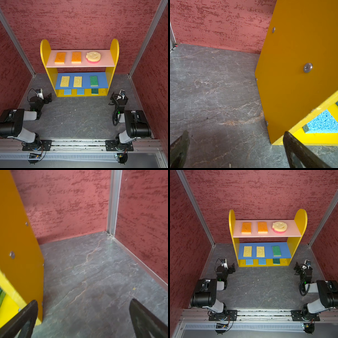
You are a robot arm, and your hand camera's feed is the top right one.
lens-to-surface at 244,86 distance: 0.273 metres
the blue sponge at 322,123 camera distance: 0.223 metres
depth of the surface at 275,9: 0.210 metres
